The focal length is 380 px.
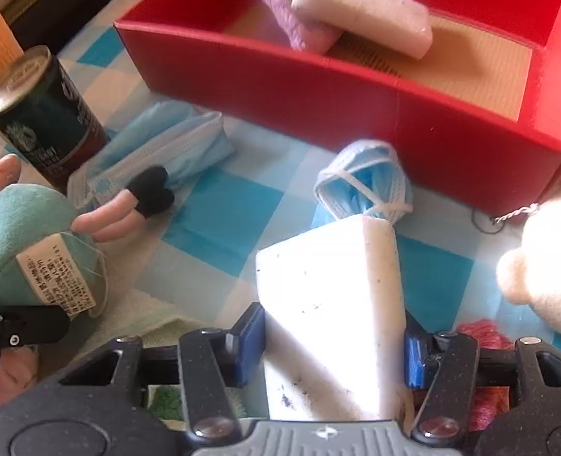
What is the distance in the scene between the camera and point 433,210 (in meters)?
0.197

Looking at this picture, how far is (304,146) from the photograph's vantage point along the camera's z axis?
0.759 feet

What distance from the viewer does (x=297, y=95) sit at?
196 millimetres

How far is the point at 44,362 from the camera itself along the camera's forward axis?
0.197 m

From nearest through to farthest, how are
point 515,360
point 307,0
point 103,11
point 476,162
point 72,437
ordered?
point 72,437
point 515,360
point 476,162
point 307,0
point 103,11

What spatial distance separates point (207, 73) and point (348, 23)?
10.1cm

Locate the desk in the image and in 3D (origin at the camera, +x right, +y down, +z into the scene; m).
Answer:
[230, 217], at (-0.028, -0.006, 0.219)

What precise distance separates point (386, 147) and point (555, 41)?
0.553 feet

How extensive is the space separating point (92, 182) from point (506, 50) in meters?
0.312

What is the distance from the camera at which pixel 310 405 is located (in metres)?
0.116

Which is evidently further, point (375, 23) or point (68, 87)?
point (375, 23)

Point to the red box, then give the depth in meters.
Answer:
(374,99), 0.166 meters

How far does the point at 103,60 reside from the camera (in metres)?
0.318

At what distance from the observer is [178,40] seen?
205 mm

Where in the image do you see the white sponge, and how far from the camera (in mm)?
(331, 310), 115 mm

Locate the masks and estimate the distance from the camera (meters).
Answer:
[364,180], 0.174 meters

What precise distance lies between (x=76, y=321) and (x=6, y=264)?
0.248 feet

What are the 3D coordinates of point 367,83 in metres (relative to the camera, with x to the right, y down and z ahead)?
(0.038, -0.064, 0.159)

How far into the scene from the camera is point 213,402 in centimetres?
6.6

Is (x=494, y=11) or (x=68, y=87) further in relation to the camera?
(x=494, y=11)

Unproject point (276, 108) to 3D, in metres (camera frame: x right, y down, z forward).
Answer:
(-0.003, -0.070, 0.218)
